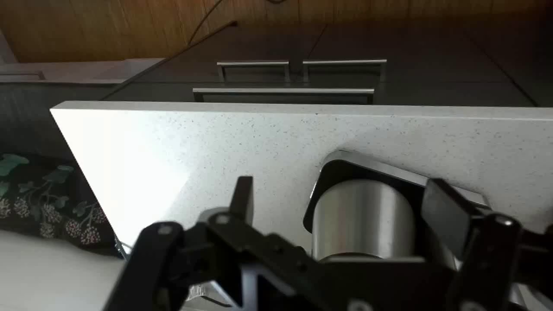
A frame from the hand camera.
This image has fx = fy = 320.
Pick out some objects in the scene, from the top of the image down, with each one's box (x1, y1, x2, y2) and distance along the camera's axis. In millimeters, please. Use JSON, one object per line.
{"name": "dark cabinet", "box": [310, 22, 508, 82], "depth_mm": 768}
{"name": "dark cabinet", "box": [137, 25, 324, 83], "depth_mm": 859}
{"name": "dark floral fabric", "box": [0, 153, 118, 256], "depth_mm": 1258}
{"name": "stainless steel cylinder", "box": [312, 180, 416, 260], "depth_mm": 426}

